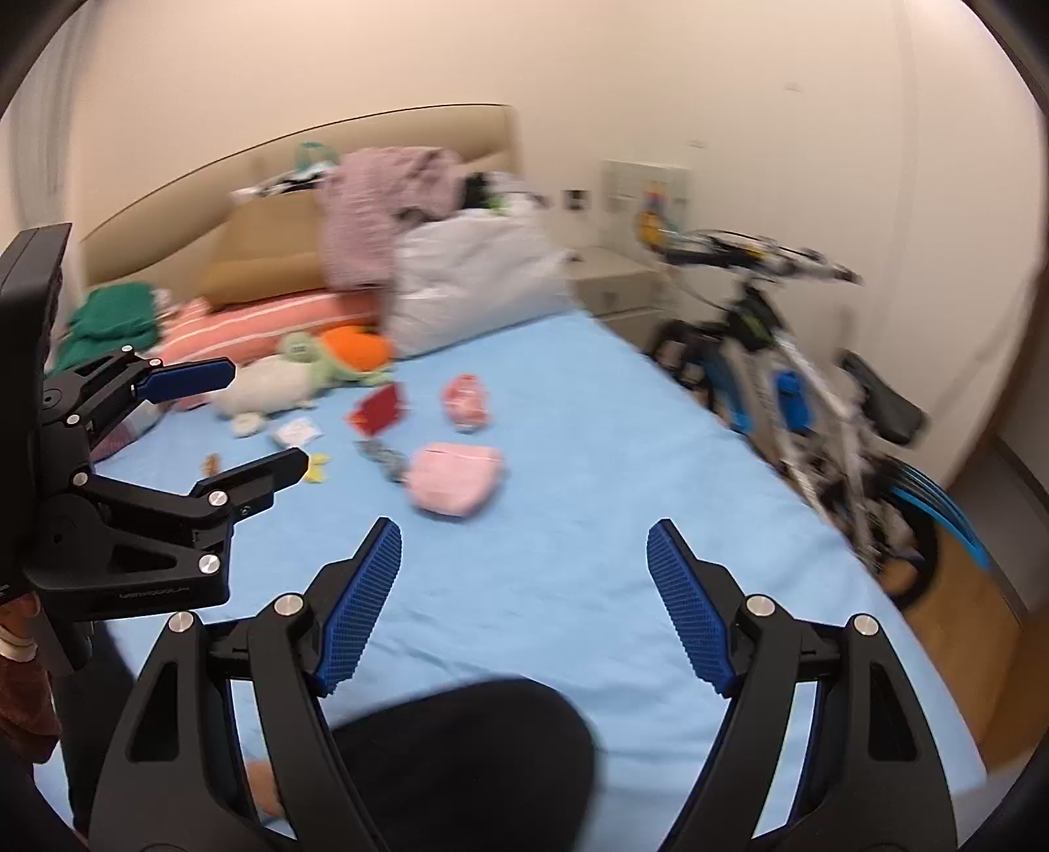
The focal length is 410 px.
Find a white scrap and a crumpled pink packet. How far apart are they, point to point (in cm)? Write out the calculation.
White scrap: pixel (296, 432), depth ~ 69.4 cm
Crumpled pink packet: pixel (467, 400), depth ~ 66.9 cm
Offset in the image plane ~ 35.0 cm
Depth offset = 69.4 - 66.9 = 2.5 cm
Distance = sqrt(offset in the image plane**2 + depth offset**2) = sqrt(35.0**2 + 2.5**2) = 35.1 cm
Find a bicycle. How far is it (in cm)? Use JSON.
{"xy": [793, 387], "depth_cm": 78.6}
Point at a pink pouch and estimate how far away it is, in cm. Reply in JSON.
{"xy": [455, 477], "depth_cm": 52.9}
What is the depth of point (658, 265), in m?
1.412
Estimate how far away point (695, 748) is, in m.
0.274
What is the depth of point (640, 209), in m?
1.375
